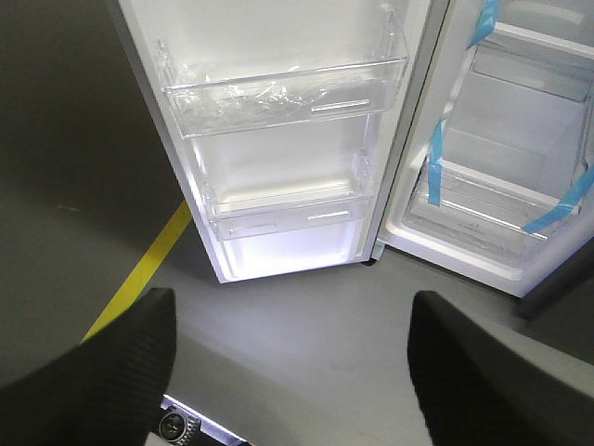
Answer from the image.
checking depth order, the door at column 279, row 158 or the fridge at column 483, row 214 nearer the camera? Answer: The door, it seems.
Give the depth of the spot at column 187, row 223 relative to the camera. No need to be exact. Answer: Looks like 1365 millimetres.
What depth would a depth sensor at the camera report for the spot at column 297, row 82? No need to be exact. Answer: Roughly 590 millimetres.
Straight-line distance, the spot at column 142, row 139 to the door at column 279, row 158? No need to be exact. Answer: Looks like 962 millimetres.
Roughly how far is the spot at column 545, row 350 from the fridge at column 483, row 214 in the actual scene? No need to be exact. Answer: Looks like 412 millimetres.
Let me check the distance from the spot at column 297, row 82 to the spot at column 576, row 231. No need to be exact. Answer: It comes to 648 millimetres.
